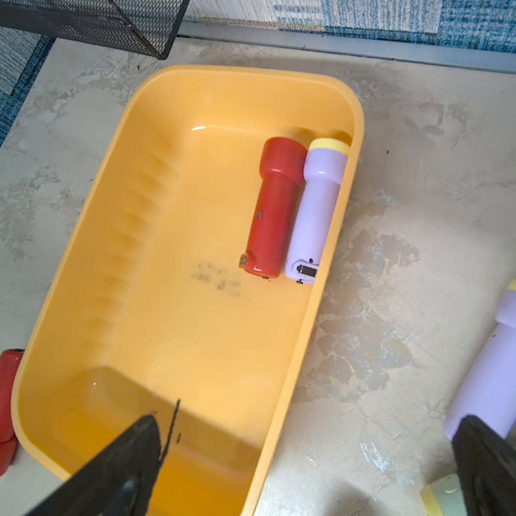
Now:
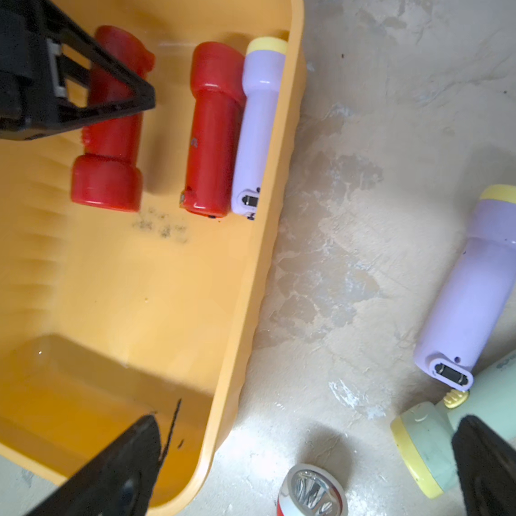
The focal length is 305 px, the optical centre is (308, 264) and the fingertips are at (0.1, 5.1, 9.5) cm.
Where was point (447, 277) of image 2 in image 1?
[478, 356]
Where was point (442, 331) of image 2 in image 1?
[472, 405]
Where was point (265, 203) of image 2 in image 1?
[322, 277]
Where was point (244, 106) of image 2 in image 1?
[303, 189]
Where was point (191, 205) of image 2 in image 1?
[251, 267]
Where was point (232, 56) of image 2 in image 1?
[297, 150]
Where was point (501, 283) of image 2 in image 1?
out of view
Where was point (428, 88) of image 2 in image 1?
[461, 186]
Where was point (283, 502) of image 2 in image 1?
out of view
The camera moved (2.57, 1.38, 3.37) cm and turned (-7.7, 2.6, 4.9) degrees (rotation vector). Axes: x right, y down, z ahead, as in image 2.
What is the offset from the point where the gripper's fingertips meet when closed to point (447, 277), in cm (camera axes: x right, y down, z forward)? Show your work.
In image 1: (478, 356)
Lens distortion: small, but non-square pixels can throw off triangulation
Depth by eye ≈ 21.0 cm
Right of the camera = (x - centre x) × depth / focal length = (447 - 308) × 21.0 / 305 = 9.6 cm
Down from the camera = (y - centre y) × depth / focal length = (277 - 264) × 21.0 / 305 = 0.9 cm
From the fingertips = (right, down, depth) - fingertips = (9.6, 0.9, 21.0) - (0.1, 5.1, 9.5) = (9.5, -4.2, 11.5) cm
Would the fingertips close on that exact spot? no
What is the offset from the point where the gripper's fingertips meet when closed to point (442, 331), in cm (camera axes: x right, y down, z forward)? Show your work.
In image 1: (472, 405)
Lens distortion: small
Corrected for the turn = (472, 405) rotated by (7.7, -2.6, -4.9) degrees = (456, 343)
Shift in x = 456 - 442 = 14 px
Pixels from centre = 456 - 308 = 148 px
Depth = (focal length × move right - pixels from centre × move ahead) / shift = (305 × 2.57 - 148 × 3.37) / 14 = (783.85 - 498.76) / 14 = 285.09 / 14 = 20.4 cm
Right of the camera ≈ 8.9 cm
Down from the camera ≈ 4.2 cm
From the fingertips = (right, down, depth) - fingertips = (8.9, 4.2, 20.4) - (0.1, 5.1, 9.5) = (8.8, -0.9, 10.9) cm
Would the fingertips close on that exact spot? no
